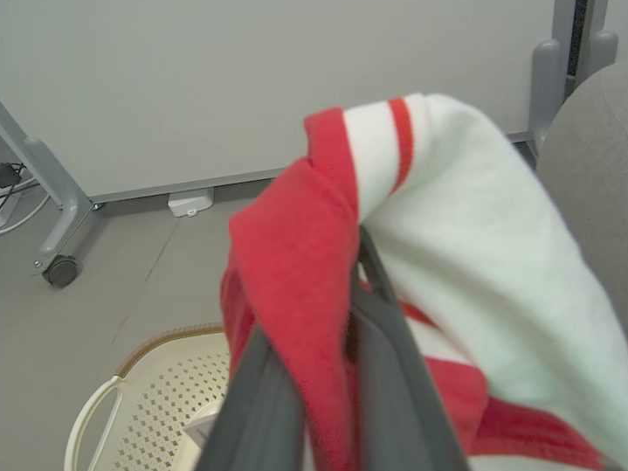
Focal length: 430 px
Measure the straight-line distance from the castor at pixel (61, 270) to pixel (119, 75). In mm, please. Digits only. 408
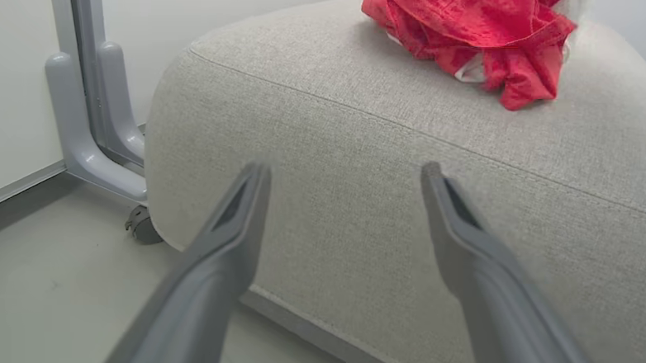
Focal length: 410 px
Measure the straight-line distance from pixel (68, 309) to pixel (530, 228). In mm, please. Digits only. 543
